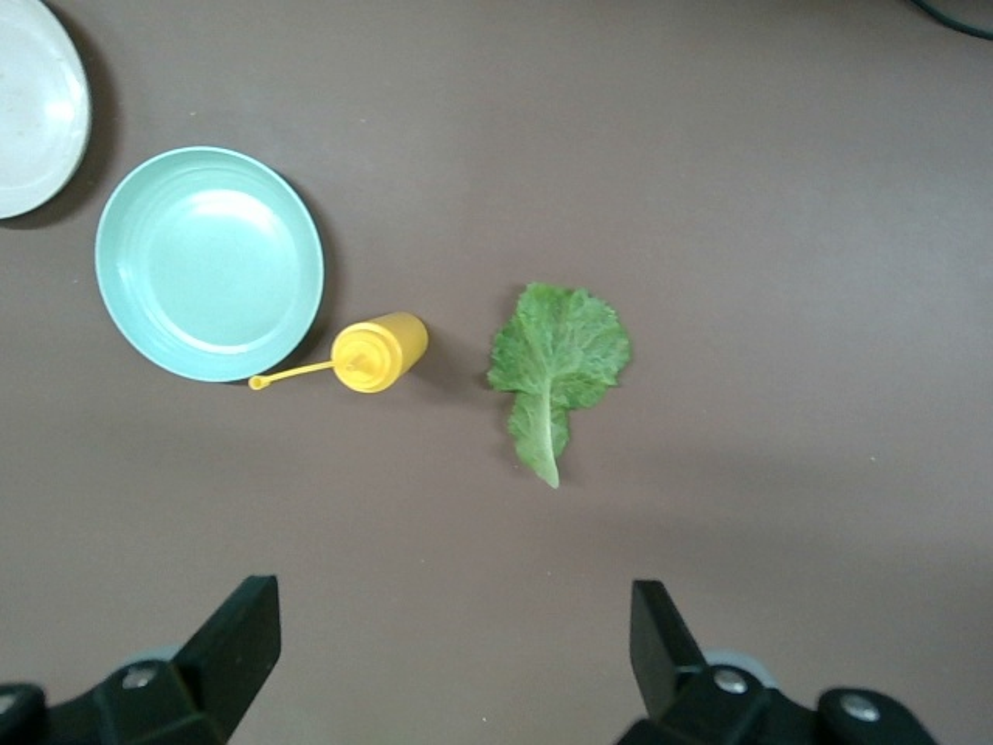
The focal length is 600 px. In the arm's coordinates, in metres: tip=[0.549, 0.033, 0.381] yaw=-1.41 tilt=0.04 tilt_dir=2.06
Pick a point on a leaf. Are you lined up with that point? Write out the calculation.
Leaf: at (563, 345)
Where the gripper would land: (501, 388)
Offset right in the image ≈ 0.054 m
Offset up in the image ≈ 0.038 m
Image right, in the arm's axes = (cos(yaw), sin(yaw)) = (cos(-1.41), sin(-1.41)) = (0.160, -0.987)
Image up, in the arm's axes = (-sin(yaw), cos(yaw)) = (0.987, 0.160)
Move = offset right × image right + offset up × image up = 0.054 × (0.160, -0.987) + 0.038 × (0.987, 0.160) = (0.046, -0.047) m
New position = tip + move = (0.549, 0.033) + (0.046, -0.047) = (0.595, -0.014) m
Distance to move = √(0.046² + (-0.047)²) = 0.066 m
Lined up (within 0.02 m)? 0.066 ≥ 0.02, so no
